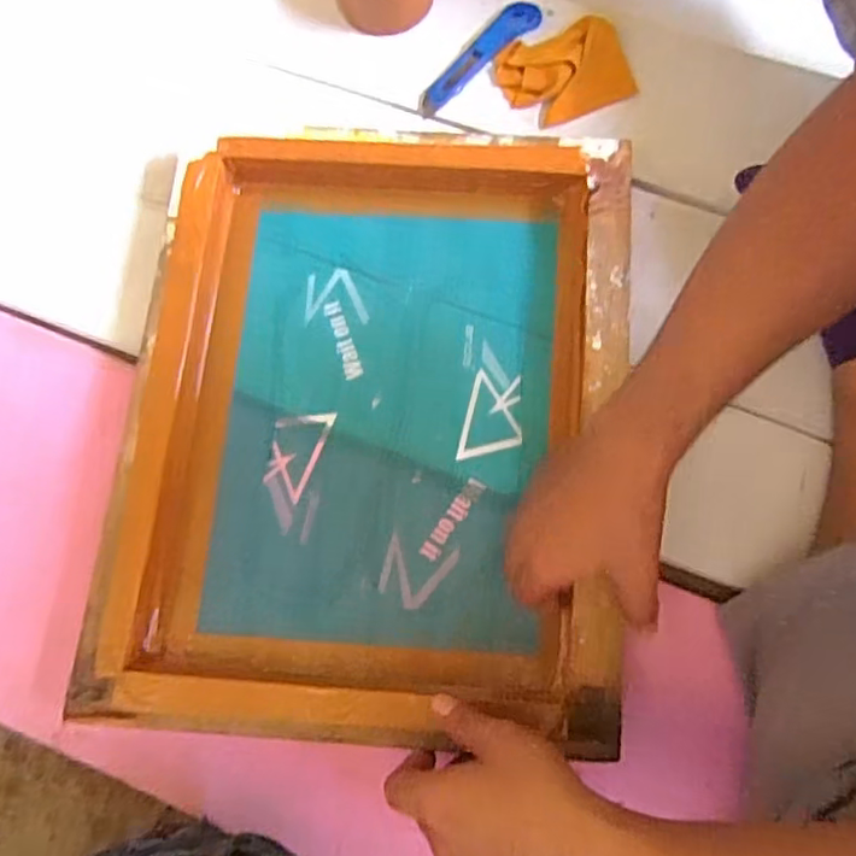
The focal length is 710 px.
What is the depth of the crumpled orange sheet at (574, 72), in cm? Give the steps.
Endpoints: (495, 85), (619, 36)
True size ≈ 11.9 cm
Size in pixels = √((619 - 495)² + (85 - 36)²) = 133 px
Distance = focal length · true size / size in pixels = 710 · 11.9 / 133 = 63.5 cm
